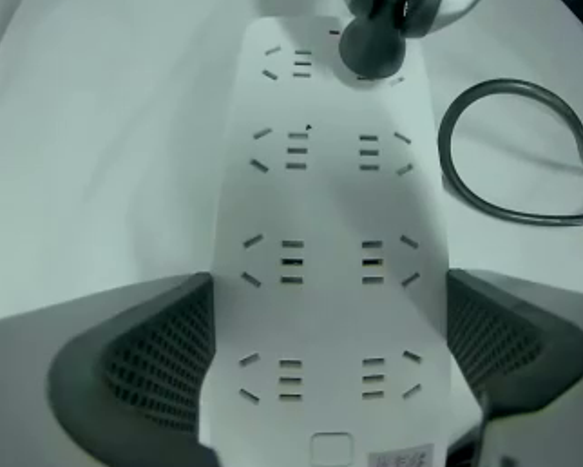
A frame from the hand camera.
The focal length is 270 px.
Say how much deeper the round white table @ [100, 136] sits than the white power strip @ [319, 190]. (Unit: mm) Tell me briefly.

Just about 39 millimeters.

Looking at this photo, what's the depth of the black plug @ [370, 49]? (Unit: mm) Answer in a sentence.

The black plug @ [370, 49] sits about 83 millimeters away.

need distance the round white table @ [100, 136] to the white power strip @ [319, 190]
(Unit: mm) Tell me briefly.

About 134 millimeters apart.

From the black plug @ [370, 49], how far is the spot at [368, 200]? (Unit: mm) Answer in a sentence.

They're about 59 millimeters apart.

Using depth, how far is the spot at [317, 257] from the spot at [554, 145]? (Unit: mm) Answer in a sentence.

They're about 164 millimeters apart.

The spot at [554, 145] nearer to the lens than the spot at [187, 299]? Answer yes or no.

No

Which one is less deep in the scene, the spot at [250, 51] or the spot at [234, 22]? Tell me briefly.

The spot at [250, 51], I think.

